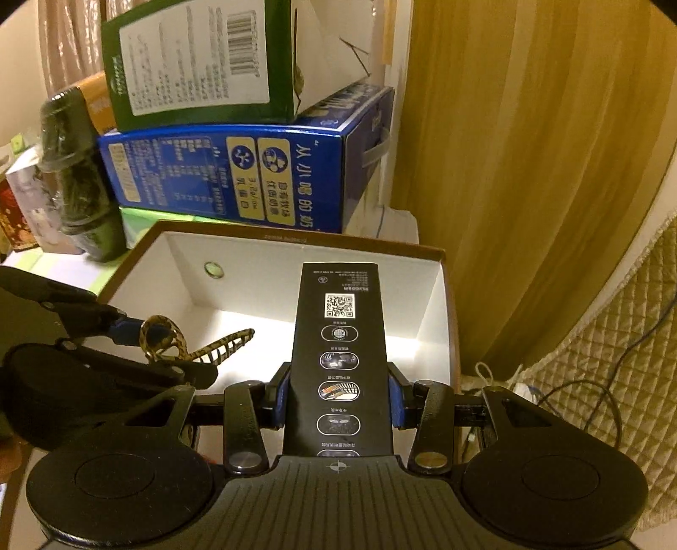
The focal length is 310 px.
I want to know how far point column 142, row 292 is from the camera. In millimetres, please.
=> About 234 millimetres.
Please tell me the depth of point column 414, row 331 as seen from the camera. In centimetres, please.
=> About 29.1 centimetres.
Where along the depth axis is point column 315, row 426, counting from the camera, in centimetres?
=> About 10.0 centimetres.
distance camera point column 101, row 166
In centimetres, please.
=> About 29.3 centimetres.
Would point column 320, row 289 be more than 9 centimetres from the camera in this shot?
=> Yes.
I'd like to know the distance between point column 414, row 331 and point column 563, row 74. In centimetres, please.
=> About 39.6 centimetres.
